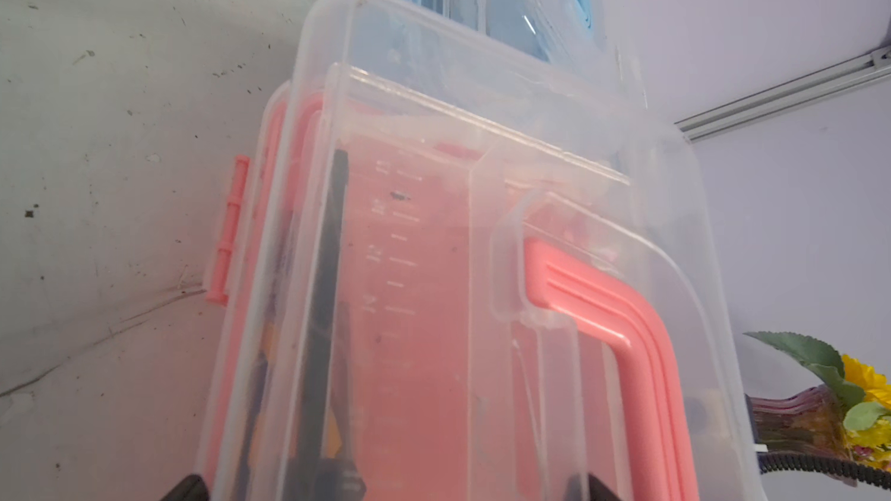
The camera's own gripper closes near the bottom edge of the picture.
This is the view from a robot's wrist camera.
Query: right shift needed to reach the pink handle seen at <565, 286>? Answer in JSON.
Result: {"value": true}
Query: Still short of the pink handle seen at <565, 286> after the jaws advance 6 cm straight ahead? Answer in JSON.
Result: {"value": false}
